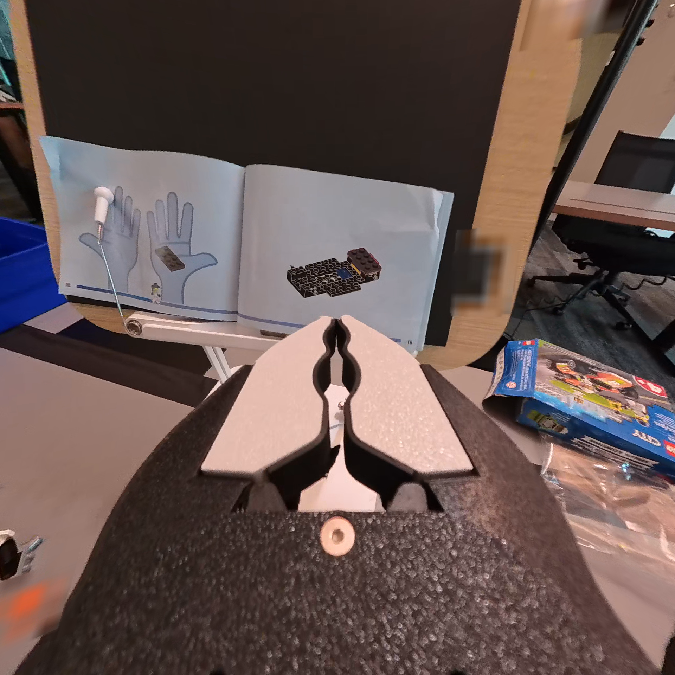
camera to the blue lego box near 584,402 distance pls
No need to be exact.

14 inches.

In the actual world, the point at 576,348 is how far from the blue lego box near 584,402? No need to be exact.

68 inches.

Out of the point at 115,467 and the point at 365,246, which is closer in?

The point at 365,246.

Distance from the instruction booklet near 241,248 to the point at 281,623? No need to be exact.

8 inches.

Check whether the distance from the camera to the instruction booklet near 241,248 is below 4 inches.

No.

Let me know how far beyond the point at 576,348 the point at 670,37 sits along the viewing direction. No need to be exact.

53 inches.

